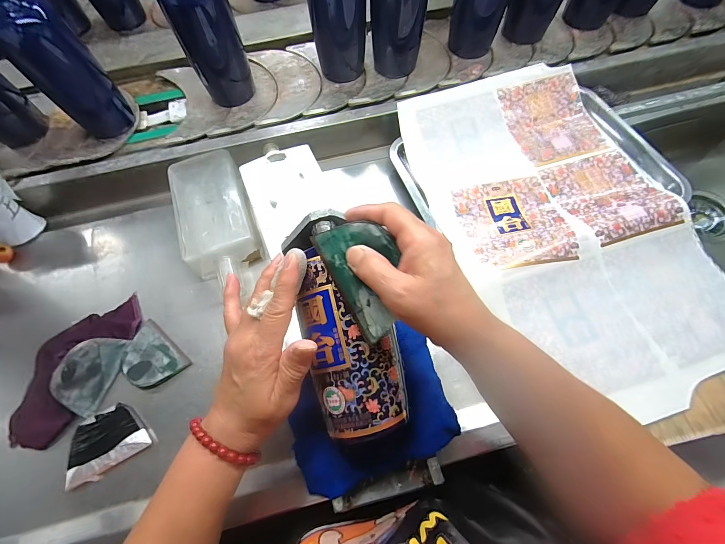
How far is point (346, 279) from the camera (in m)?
0.246
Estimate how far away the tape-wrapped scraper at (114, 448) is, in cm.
34.4
